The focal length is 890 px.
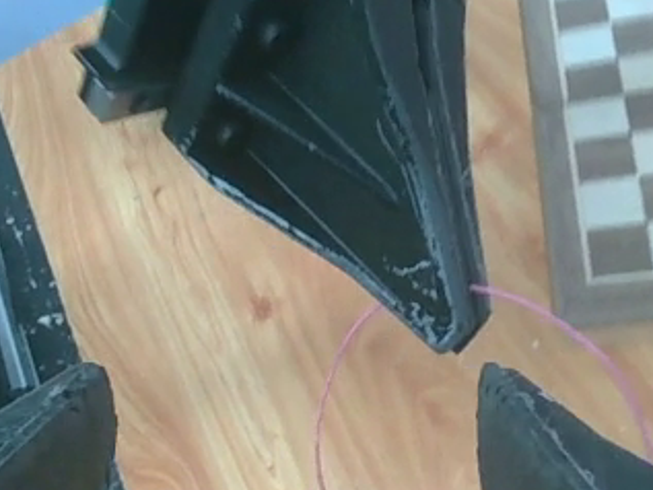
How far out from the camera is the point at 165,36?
0.654 feet

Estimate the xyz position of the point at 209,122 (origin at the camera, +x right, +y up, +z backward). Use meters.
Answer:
(-0.027, 0.028, -0.207)

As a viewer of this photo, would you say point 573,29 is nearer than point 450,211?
No

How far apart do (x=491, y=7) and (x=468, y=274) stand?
45.2 centimetres

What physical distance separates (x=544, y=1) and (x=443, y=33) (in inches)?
15.95

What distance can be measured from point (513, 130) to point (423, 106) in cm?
37.4

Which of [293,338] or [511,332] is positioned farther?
[293,338]

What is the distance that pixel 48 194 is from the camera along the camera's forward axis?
634 millimetres

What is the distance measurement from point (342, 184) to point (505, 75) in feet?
1.298

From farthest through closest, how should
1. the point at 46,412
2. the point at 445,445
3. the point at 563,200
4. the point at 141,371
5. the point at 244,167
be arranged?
the point at 141,371 → the point at 563,200 → the point at 445,445 → the point at 244,167 → the point at 46,412

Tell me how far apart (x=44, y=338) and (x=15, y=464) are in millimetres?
499

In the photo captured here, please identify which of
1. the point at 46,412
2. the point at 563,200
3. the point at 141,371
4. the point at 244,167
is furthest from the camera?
the point at 141,371

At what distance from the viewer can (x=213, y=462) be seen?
484 millimetres

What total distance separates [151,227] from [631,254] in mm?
305

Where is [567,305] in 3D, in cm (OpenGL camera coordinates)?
(12.2, -3.1, -44.9)

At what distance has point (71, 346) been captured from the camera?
568mm

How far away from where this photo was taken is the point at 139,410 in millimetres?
515

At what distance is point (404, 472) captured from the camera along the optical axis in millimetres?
451

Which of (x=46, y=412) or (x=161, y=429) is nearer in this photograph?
(x=46, y=412)

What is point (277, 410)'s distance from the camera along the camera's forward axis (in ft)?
1.609

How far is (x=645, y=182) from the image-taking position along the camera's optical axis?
475mm

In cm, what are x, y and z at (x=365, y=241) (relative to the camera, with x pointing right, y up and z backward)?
(0.9, 0.1, -20.6)

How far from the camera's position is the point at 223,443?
0.488 metres
